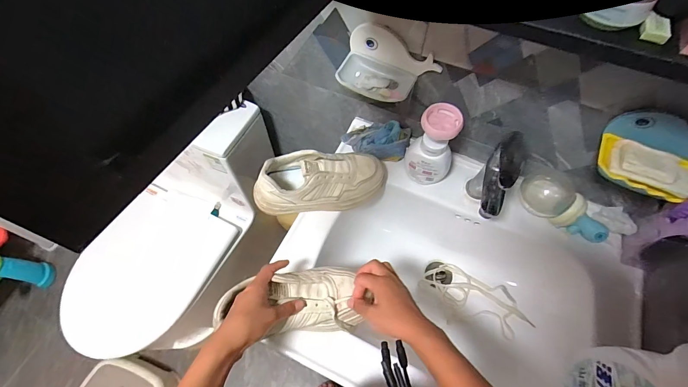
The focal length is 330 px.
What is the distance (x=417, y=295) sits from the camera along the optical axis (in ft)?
2.211

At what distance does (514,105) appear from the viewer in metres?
0.530

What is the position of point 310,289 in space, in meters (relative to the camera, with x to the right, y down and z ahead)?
(-0.051, 0.144, 0.496)

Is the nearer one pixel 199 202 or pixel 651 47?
pixel 651 47

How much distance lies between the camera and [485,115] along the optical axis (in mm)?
570

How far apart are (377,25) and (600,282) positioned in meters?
0.564

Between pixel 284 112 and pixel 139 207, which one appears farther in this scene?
pixel 139 207

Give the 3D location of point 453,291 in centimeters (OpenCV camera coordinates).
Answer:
(22.6, 20.4, 68.4)

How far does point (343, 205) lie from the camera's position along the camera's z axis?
61.1 cm

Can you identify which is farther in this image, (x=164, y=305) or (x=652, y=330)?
(x=164, y=305)

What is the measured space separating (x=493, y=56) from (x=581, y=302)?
0.425 metres

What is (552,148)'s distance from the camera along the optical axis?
569 millimetres

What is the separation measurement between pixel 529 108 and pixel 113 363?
131.1cm

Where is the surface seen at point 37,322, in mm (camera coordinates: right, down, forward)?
(-1083, 456, 1167)

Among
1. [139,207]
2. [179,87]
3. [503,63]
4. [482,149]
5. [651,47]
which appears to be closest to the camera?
[179,87]

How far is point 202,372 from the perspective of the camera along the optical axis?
0.347 metres

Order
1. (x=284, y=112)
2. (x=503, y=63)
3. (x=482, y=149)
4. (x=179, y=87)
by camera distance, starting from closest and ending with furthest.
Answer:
(x=179, y=87) < (x=503, y=63) < (x=482, y=149) < (x=284, y=112)

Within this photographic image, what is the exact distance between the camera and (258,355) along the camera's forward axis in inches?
45.22

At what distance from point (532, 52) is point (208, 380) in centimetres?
57.2

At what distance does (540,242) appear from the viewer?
2.021ft

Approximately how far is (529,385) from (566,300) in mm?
158

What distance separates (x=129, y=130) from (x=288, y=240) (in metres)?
0.390

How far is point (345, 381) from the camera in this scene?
1.607 feet
